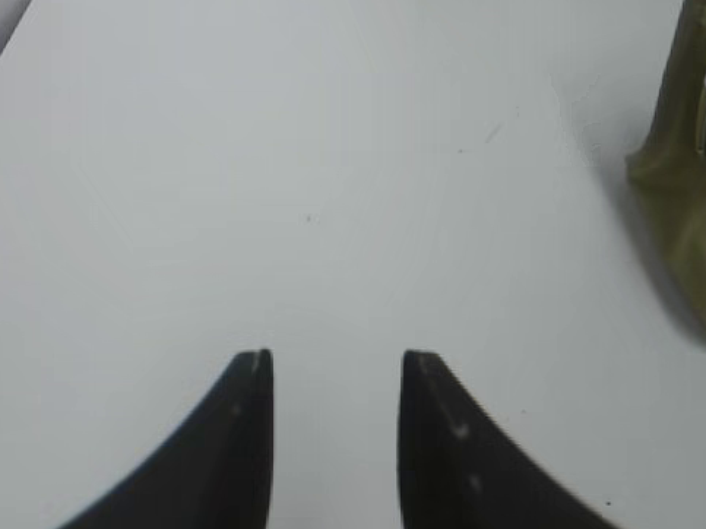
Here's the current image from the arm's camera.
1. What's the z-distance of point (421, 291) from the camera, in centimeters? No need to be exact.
The camera is 46 cm from point (421, 291).
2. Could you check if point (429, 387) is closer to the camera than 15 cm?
yes
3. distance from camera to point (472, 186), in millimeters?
That's 527 mm.
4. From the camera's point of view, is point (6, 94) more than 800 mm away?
no
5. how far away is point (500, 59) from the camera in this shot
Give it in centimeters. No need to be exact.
64 cm from the camera.
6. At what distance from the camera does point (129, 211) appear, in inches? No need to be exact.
Its depth is about 20 in.
